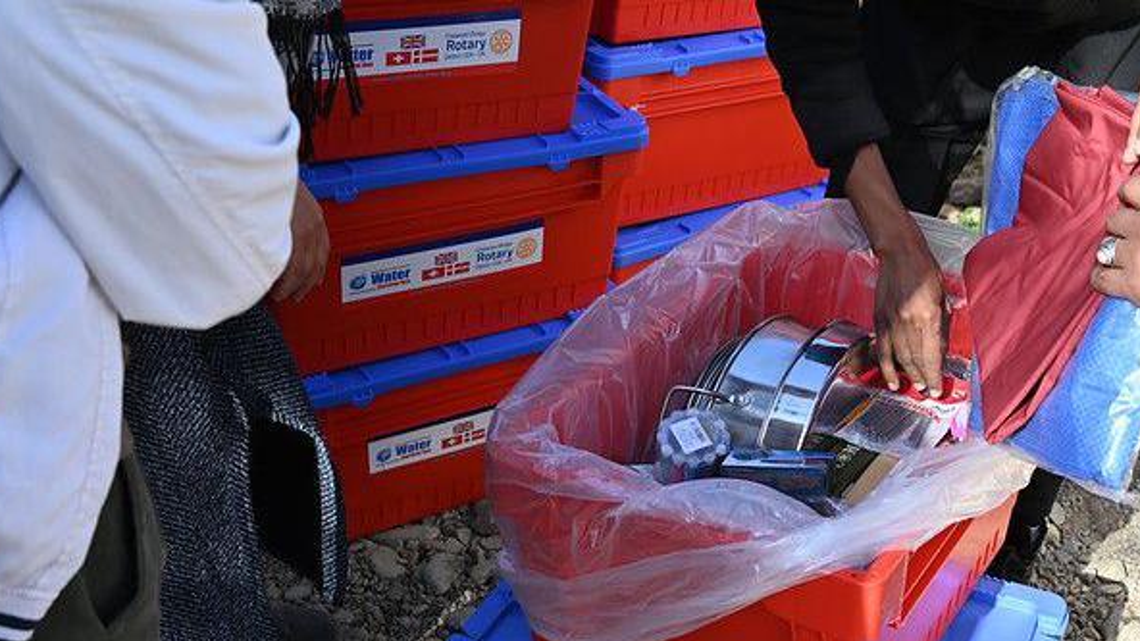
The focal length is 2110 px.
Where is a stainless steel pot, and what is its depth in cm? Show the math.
Pixel: (773, 380)
Edges: (663, 412), (863, 330)
Span in the image = √((863 − 663)² + (412 − 330)²) = 216 px
Physical span ≈ 27.0 cm
Distance = focal length × physical span / span in the image = 2110 × 27.0 / 216 = 263.8 cm
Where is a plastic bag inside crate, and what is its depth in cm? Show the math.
Pixel: (699, 530)
Edges: (511, 584), (965, 245)
Span in the image = √((965 − 511)² + (584 − 245)²) = 567 px
Physical span ≈ 64.4 cm
Distance = focal length × physical span / span in the image = 2110 × 64.4 / 567 = 239.7 cm
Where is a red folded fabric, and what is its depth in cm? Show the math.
Pixel: (1046, 256)
Edges: (988, 437), (1100, 91)
Span in the image = √((1100 − 988)² + (437 − 91)²) = 364 px
Physical span ≈ 43.6 cm
Distance = focal length × physical span / span in the image = 2110 × 43.6 / 364 = 252.7 cm
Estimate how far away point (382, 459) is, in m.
3.19
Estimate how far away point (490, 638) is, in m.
2.58
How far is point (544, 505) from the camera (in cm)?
235.7
